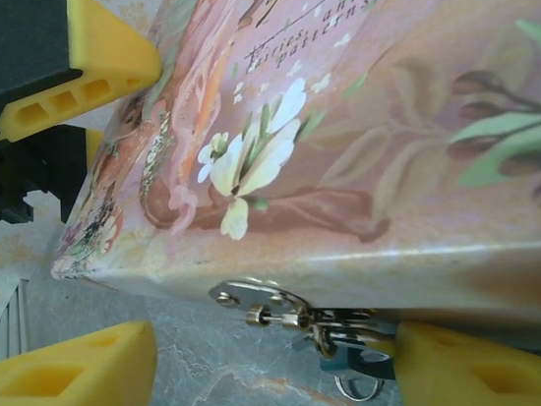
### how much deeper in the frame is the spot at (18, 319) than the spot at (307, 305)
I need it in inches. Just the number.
18.1

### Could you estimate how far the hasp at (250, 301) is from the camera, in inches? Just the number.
2.8

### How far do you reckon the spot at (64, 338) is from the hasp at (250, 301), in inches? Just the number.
14.4

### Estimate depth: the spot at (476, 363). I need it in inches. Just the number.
2.8

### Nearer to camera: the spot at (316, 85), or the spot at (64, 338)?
spot at (316, 85)

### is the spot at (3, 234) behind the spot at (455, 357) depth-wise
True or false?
true

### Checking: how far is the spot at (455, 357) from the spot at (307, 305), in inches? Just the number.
1.2

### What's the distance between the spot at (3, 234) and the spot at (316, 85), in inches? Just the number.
26.7

